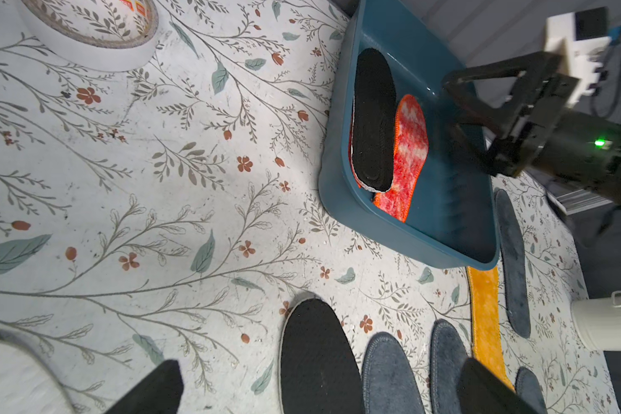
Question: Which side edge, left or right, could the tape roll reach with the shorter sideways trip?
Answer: left

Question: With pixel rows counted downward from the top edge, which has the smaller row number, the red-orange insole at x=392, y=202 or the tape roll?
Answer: the tape roll

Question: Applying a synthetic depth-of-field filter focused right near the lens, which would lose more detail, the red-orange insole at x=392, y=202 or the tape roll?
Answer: the red-orange insole

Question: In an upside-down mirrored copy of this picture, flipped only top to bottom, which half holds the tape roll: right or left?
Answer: left

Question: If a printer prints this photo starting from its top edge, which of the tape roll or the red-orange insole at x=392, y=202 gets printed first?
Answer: the tape roll

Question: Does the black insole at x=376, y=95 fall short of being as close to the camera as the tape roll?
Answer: yes

